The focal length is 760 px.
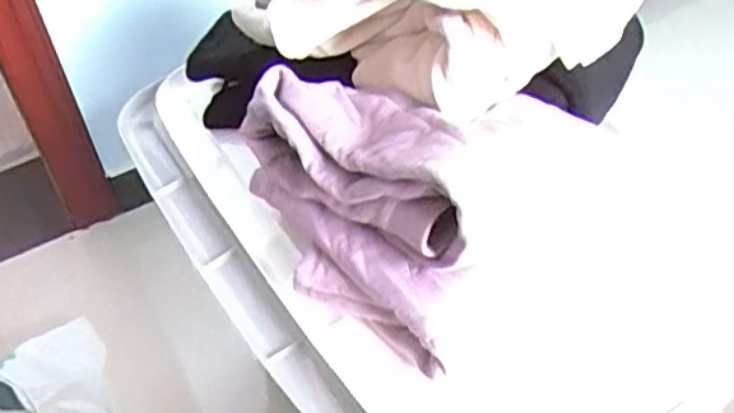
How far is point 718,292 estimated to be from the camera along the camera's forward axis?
0.68m

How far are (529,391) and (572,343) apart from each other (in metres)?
0.05

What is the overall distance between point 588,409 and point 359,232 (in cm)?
23.5

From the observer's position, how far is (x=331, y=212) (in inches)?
25.29

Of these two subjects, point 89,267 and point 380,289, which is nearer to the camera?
point 380,289

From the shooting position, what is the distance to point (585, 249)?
0.62 metres

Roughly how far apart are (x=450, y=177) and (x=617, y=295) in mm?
201

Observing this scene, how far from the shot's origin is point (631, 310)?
639 mm

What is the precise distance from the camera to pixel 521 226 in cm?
59.0

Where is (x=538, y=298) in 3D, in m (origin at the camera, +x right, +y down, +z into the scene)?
(0.136, 0.073, 0.606)

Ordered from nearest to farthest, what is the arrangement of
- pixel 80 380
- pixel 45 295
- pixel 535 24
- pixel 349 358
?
pixel 349 358
pixel 80 380
pixel 45 295
pixel 535 24

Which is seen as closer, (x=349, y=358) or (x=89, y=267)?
(x=349, y=358)

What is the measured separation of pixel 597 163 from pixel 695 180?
0.14 m

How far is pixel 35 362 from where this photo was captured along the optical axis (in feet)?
3.38

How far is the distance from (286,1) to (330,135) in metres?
0.15

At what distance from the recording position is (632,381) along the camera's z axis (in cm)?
63.2

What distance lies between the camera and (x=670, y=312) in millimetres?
654

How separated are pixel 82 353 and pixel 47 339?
5.1cm

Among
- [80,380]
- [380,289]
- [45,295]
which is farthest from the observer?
[45,295]

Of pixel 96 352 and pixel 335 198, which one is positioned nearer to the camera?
pixel 335 198

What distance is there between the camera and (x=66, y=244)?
128.5cm

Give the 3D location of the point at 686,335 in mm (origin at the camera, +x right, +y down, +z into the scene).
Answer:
(274, 111, 654)

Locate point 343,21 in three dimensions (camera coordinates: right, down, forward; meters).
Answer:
(-0.021, -0.163, 0.669)
